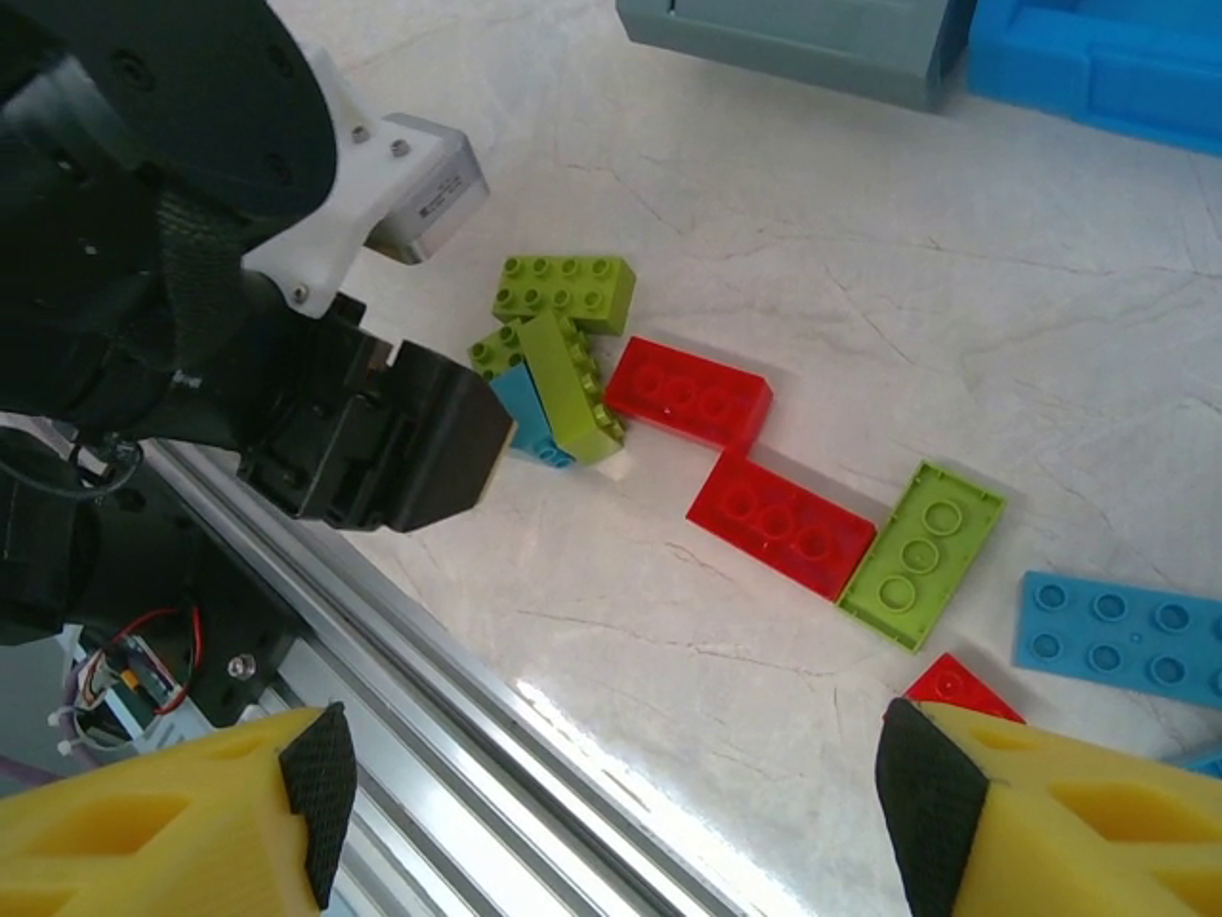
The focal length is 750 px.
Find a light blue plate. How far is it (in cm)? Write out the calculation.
Location: (1119, 637)
Edge pixels: (1113, 686), (1131, 585)
Apparent span = √((1131 − 1113)² + (686 − 585)²) = 103 px
Physical span ≈ 3.2 cm
Distance from the camera = focal length × physical span ÷ apparent span = 750 × 3.2 ÷ 103 = 23.3 cm
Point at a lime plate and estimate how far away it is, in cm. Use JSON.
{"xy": [925, 554], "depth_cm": 26.9}
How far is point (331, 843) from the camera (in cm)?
8.7
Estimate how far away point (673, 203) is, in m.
0.363
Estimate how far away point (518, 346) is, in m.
0.353
